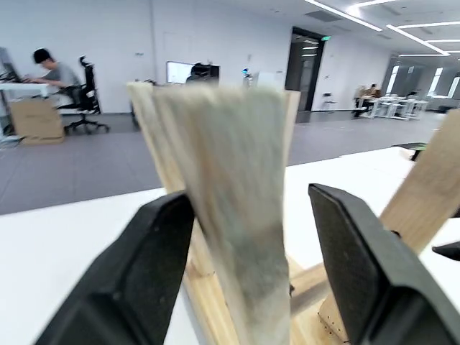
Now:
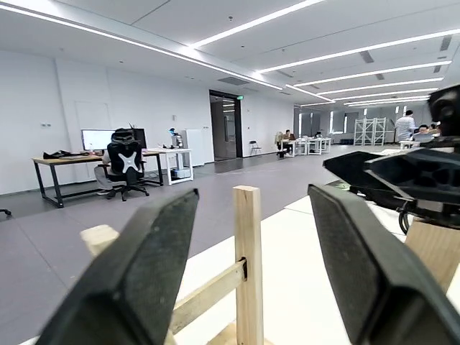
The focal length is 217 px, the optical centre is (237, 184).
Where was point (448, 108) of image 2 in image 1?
moved
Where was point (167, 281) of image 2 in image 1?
on the gripper
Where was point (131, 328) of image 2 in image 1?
on the gripper
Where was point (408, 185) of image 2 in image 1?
moved
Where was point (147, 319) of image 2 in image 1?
on the gripper
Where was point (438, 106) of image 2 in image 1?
out of view
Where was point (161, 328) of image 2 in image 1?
on the gripper
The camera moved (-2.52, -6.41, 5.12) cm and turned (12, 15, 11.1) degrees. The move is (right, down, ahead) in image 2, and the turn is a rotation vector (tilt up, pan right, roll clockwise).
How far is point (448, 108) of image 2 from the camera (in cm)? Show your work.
Match in image 1: it moved, so can't triangulate
Depth ~ 17.2 cm
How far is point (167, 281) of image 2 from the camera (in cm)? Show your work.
Match in image 1: it moves with the camera, so can't triangulate
Depth ~ 7.0 cm
